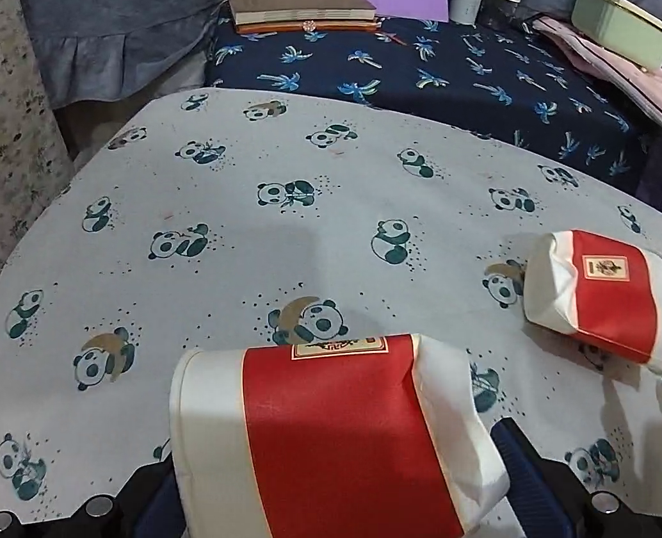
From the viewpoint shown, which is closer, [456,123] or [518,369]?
[518,369]

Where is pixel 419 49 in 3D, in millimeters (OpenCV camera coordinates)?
(117, -310, 481)

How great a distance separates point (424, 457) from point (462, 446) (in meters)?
0.010

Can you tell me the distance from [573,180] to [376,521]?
0.995 feet

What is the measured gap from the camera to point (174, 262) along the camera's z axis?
0.652 ft

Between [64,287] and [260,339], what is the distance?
0.399 ft

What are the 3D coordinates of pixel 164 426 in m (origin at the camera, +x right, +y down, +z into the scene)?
(-0.071, 0.064, 0.144)

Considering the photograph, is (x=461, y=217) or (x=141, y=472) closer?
(x=141, y=472)

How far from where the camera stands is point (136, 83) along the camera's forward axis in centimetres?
57.4

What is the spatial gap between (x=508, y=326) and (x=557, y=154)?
45.3 centimetres

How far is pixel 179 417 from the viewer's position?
91mm

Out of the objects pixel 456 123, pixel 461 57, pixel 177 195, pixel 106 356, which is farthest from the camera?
pixel 461 57

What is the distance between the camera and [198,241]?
209mm

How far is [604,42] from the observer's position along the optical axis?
0.519 meters

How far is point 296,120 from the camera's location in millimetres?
293

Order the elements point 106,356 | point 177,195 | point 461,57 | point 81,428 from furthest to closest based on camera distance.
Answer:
point 461,57
point 177,195
point 106,356
point 81,428

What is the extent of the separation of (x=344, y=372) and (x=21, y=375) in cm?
17.1

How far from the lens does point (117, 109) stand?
0.647 m

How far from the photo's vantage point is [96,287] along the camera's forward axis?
187 mm

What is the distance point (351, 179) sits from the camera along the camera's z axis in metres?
0.248

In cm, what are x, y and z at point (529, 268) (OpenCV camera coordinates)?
(10.7, -0.3, 19.4)

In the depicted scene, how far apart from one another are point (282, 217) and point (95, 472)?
164mm

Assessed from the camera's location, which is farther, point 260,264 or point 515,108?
point 515,108
